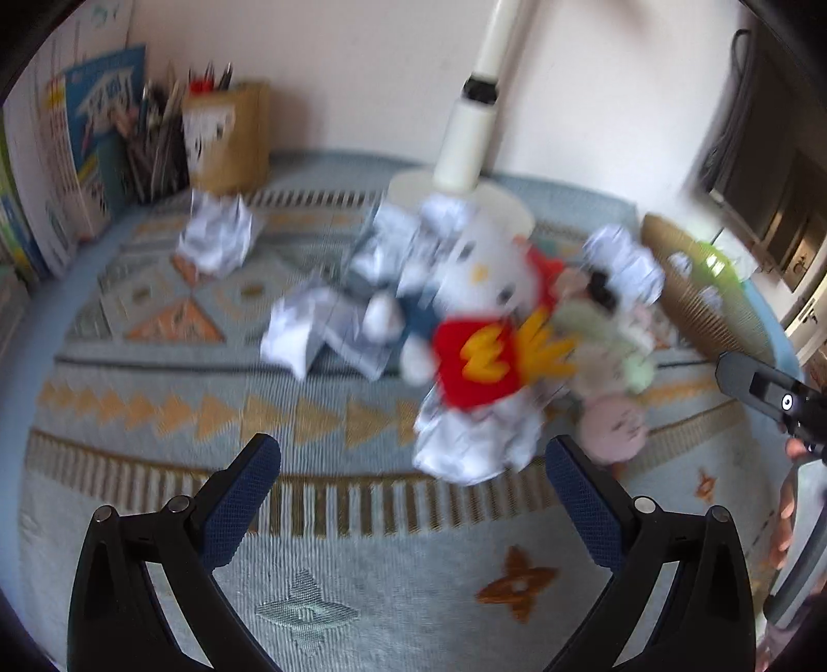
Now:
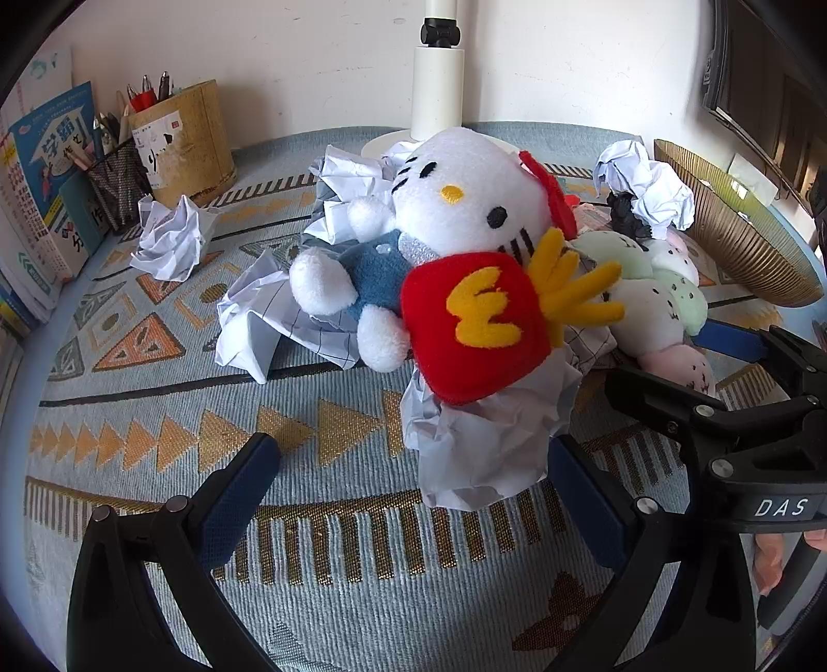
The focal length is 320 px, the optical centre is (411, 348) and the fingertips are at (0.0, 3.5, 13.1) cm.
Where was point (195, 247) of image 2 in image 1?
[242, 248]
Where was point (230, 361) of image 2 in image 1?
[276, 357]
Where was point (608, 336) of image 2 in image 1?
[562, 385]
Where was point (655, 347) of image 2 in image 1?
[599, 397]
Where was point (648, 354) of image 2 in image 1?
[592, 401]
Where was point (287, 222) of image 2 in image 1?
[319, 237]
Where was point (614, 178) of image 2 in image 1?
[596, 259]
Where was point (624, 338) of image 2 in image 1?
[575, 387]
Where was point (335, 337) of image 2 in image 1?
[371, 353]
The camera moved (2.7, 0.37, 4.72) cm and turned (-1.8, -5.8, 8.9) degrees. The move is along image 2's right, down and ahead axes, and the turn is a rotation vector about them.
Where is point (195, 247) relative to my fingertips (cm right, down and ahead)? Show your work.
In image 1: (242, 248)
Lens distortion: too large to triangulate
Depth by eye: about 17.0 cm
Right of the camera: about -14.5 cm
Down from the camera: about -6.7 cm
From the fingertips = (right, down, depth) - fingertips = (-14.5, -6.7, 17.0) - (0.0, 3.5, 13.1) = (-14.5, -10.2, 3.9) cm
Would the fingertips close on that exact spot? no
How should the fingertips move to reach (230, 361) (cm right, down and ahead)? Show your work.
In image 1: (276, 357)
Lens distortion: too large to triangulate
Depth by eye: about 13.3 cm
Right of the camera: about -8.5 cm
Down from the camera: about 0.6 cm
From the fingertips = (right, down, depth) - fingertips = (-8.5, 0.6, 13.3) - (0.0, 3.5, 13.1) = (-8.5, -2.9, 0.2) cm
Would the fingertips close on that exact spot? no
